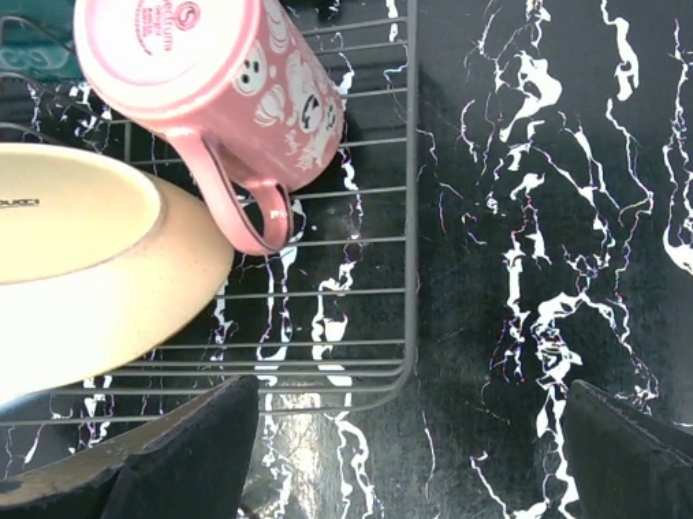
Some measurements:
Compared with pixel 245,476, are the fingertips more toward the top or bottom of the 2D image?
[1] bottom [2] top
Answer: 2
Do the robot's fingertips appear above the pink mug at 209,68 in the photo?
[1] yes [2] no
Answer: 2
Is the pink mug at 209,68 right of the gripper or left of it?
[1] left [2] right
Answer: 1
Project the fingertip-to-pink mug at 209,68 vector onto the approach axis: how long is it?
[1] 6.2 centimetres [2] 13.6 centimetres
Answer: 2
